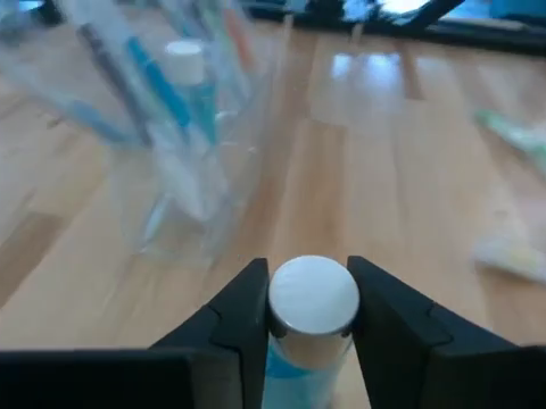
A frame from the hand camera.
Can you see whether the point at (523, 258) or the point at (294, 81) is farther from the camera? point at (294, 81)
